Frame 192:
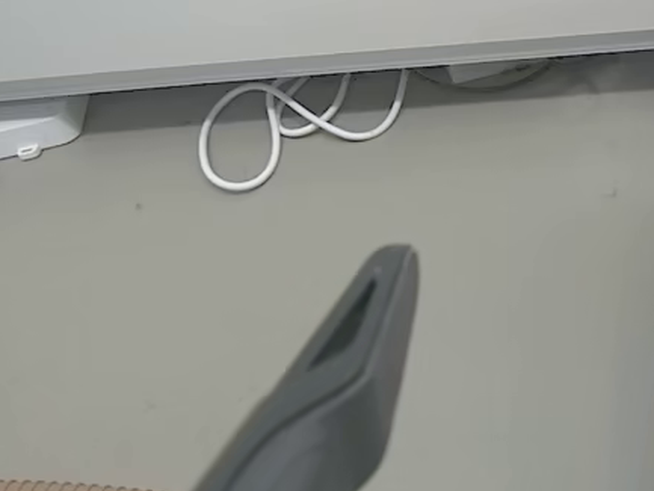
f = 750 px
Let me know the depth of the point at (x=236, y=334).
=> 603 millimetres.
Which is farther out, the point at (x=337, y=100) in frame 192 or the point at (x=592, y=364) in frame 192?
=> The point at (x=337, y=100) in frame 192.
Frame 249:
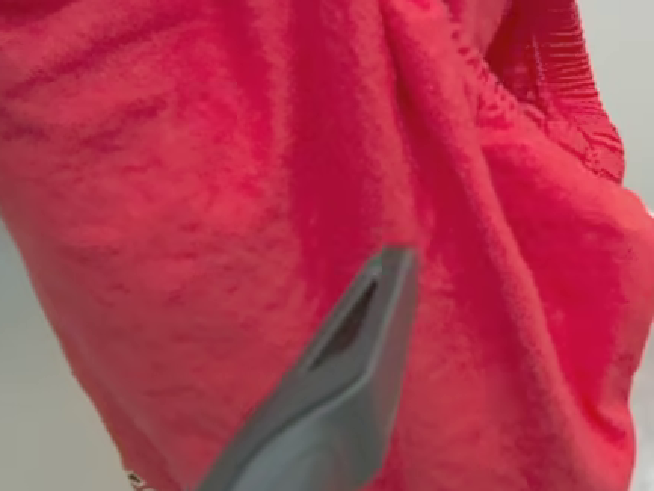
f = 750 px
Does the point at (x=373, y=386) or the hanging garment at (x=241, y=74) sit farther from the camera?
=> The hanging garment at (x=241, y=74).
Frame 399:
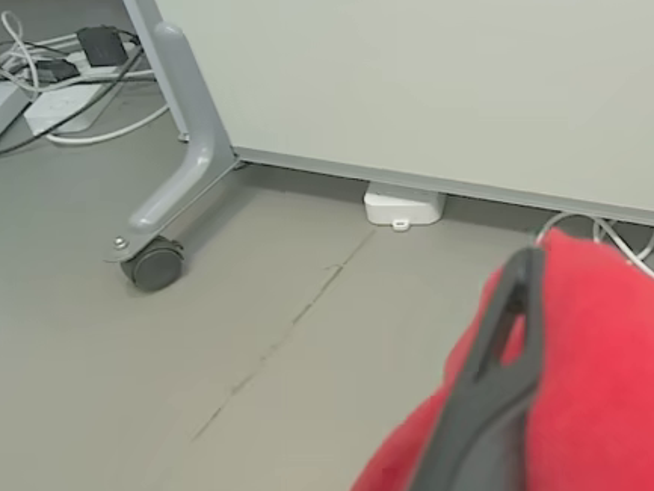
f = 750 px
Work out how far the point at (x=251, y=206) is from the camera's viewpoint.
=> 1023 millimetres.
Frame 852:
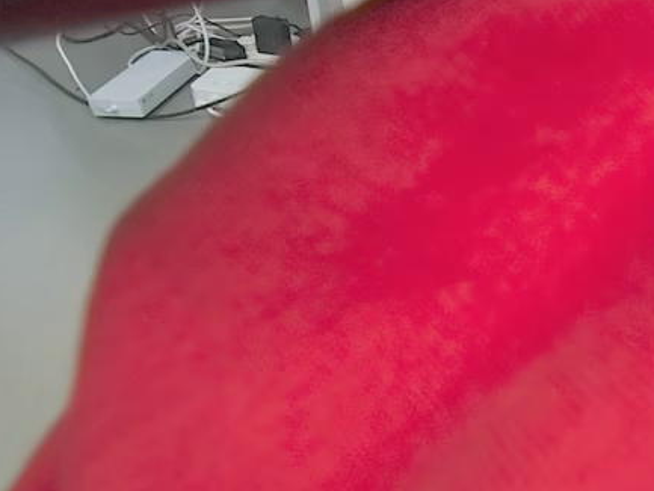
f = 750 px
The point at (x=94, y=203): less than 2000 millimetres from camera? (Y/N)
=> Y.
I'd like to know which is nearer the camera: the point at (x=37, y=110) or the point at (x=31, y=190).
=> The point at (x=31, y=190).
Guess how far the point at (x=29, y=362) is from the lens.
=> 897 millimetres.
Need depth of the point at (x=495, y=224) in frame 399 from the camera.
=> 874 millimetres.
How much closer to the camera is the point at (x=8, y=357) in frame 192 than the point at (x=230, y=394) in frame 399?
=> 136 millimetres.
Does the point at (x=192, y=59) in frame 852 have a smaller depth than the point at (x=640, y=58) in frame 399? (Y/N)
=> N.
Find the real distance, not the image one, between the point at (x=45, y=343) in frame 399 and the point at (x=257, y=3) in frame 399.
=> 431 millimetres.
